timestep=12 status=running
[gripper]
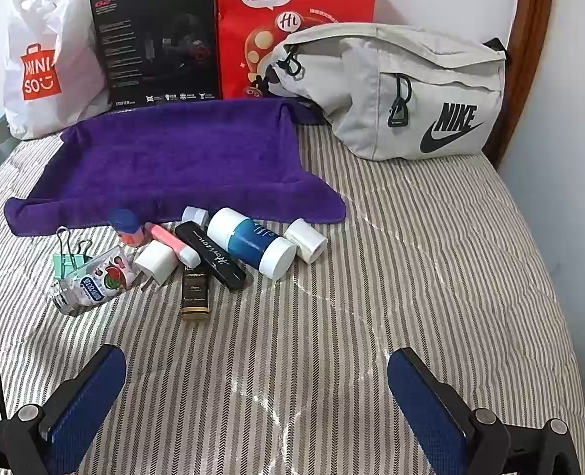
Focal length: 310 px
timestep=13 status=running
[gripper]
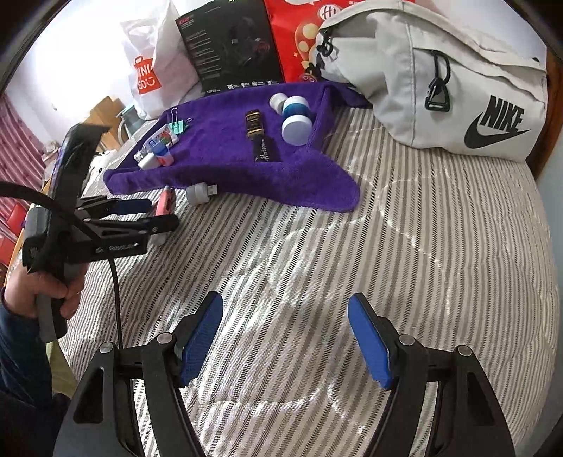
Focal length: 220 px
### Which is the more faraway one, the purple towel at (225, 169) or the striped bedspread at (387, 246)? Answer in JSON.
{"result": "purple towel"}

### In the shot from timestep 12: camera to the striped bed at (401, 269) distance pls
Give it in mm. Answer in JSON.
{"result_mm": 284}

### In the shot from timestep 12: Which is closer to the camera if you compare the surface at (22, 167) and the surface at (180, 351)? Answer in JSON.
{"result": "surface at (180, 351)"}

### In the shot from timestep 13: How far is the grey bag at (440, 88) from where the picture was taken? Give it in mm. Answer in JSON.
{"result_mm": 130}

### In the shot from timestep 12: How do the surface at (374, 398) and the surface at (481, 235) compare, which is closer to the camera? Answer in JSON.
{"result": "surface at (374, 398)"}

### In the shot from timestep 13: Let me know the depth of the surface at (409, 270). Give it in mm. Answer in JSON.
{"result_mm": 148}

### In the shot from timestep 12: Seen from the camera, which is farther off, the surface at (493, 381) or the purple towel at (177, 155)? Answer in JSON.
{"result": "purple towel at (177, 155)"}

